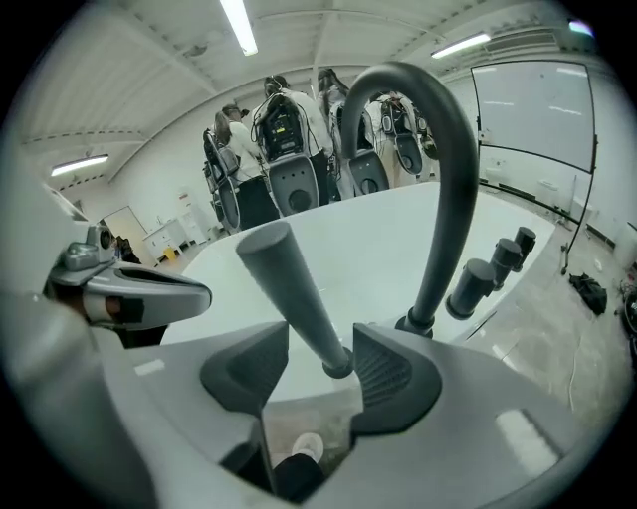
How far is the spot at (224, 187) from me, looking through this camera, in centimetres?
113
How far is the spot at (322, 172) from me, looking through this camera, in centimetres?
109
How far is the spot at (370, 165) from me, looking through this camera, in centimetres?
114
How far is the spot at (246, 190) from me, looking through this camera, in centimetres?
117
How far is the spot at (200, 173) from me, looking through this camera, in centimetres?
228
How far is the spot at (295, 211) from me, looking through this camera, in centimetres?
104
